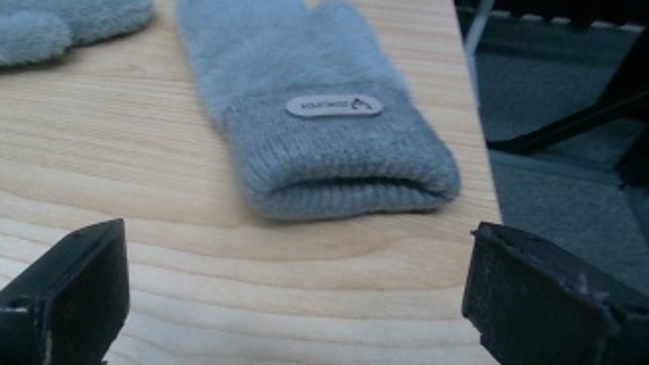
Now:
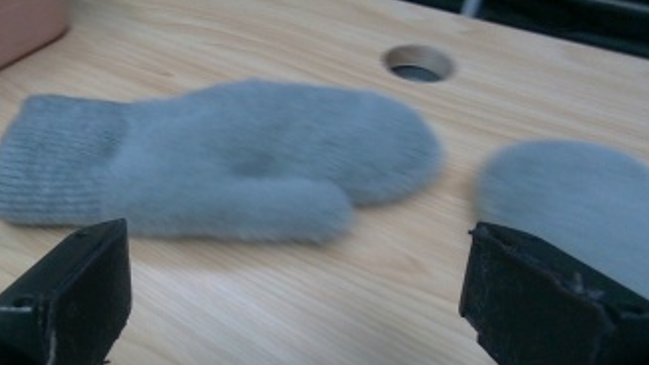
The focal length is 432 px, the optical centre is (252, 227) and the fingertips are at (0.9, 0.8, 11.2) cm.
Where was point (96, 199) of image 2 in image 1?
out of view
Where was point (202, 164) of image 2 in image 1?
out of view
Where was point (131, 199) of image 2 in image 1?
out of view
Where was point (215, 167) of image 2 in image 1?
out of view
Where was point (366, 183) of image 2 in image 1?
[83, 17]
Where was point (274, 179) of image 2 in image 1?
out of view
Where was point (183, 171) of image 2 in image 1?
out of view
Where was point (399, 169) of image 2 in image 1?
[109, 5]
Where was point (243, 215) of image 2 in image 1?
out of view
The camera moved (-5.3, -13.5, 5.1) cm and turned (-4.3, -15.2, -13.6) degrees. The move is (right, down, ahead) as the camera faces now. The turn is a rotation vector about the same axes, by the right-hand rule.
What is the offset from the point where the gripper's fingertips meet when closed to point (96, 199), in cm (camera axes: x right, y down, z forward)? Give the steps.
Match in image 1: out of view, so can't triangulate
Depth ≈ 19.3 cm
Right of the camera = (x - centre x) · depth / focal length = (96 - 252) · 19.3 / 432 = -7.0 cm
Down from the camera = (y - centre y) · depth / focal length = (199 - 227) · 19.3 / 432 = -1.3 cm
Offset = (right, down, depth) - fingertips = (-7.0, -1.3, 19.3) - (0.9, 0.8, 11.2) = (-7.9, -2.1, 8.1) cm
Would closing now pinch that exact spot? no
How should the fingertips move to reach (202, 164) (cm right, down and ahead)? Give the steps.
Match in image 1: out of view, so can't triangulate
Depth ≈ 19.8 cm
Right of the camera = (x - centre x) · depth / focal length = (202 - 252) · 19.8 / 432 = -2.3 cm
Down from the camera = (y - centre y) · depth / focal length = (164 - 227) · 19.8 / 432 = -2.9 cm
Offset = (right, down, depth) - fingertips = (-2.3, -2.9, 19.8) - (0.9, 0.8, 11.2) = (-3.2, -3.7, 8.6) cm
Would closing now pinch that exact spot? no
